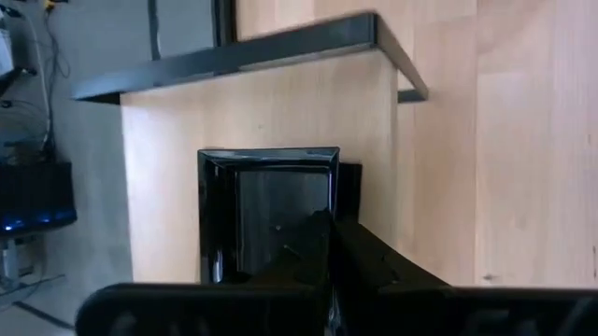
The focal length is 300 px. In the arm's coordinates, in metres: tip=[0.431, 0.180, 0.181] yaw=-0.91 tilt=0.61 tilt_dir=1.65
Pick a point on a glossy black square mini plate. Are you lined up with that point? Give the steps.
Glossy black square mini plate: pixel (266, 200)
Where the gripper would land, going straight down: (360, 211)
Gap right in the image ≈ -0.034 m
Gap up in the image ≈ 0.006 m
Image right, in the arm's axes = (cos(yaw), sin(yaw)) = (cos(-0.91), sin(-0.91)) = (0.614, -0.790)
Image up, in the arm's axes = (-sin(yaw), cos(yaw)) = (0.790, 0.614)
Move = gap right × image right + gap up × image up = -0.034 × (0.614, -0.790) + 0.006 × (0.790, 0.614) = (-0.016, 0.031) m
Goal = tip + move = (0.431, 0.180) + (-0.016, 0.031) = (0.415, 0.211) m
Distance to move = √((-0.016)² + 0.031²) = 0.035 m
Lined up (within 0.02 m)? 0.035 ≥ 0.02, so no
